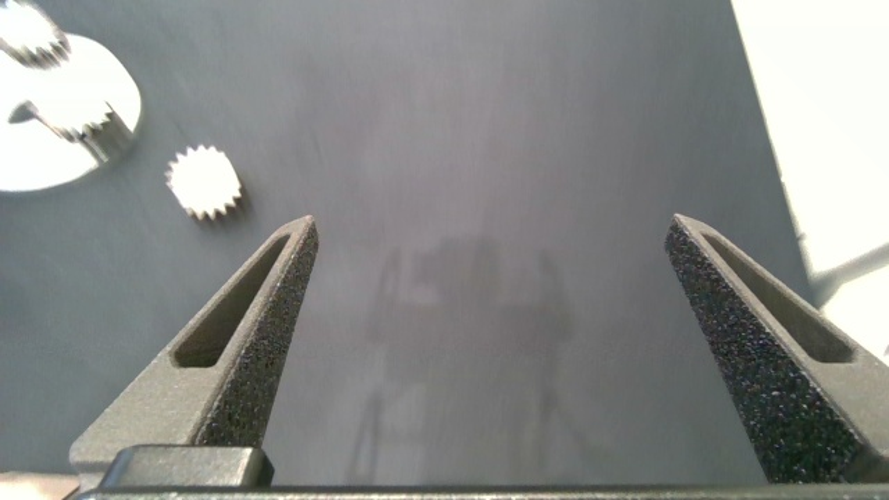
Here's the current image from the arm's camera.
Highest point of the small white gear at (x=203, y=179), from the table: 0.026 metres.
